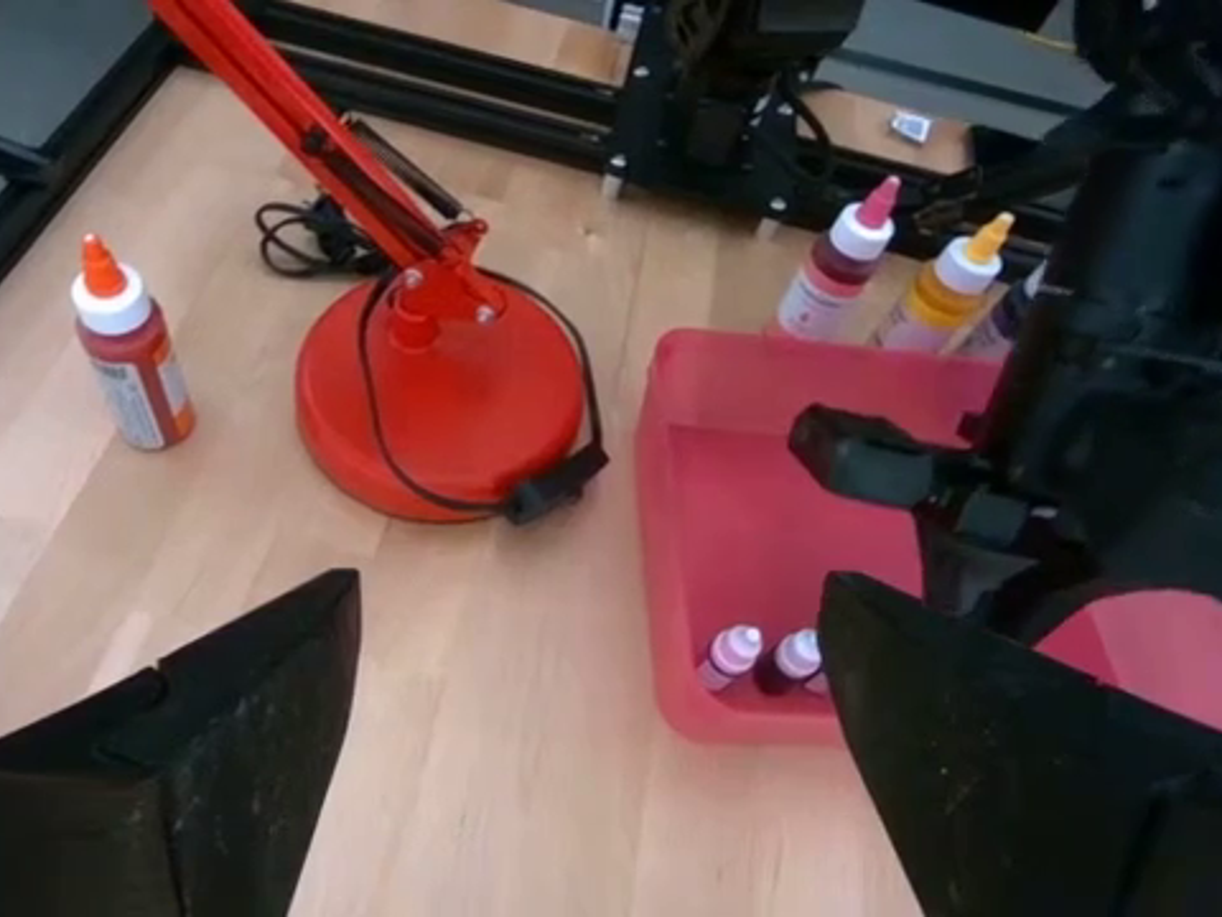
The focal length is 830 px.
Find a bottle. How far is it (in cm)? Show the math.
Location: (123, 332)
Endpoints: (90, 357), (165, 325)
Apparent size = √((165 - 90)² + (357 - 325)²) = 82 px
Real size ≈ 3.3 cm
Depth = focal length · real size / apparent size = 830 · 3.3 / 82 = 33.4 cm
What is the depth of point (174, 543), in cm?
37.5
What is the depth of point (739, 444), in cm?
44.9
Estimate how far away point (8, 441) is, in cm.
39.0
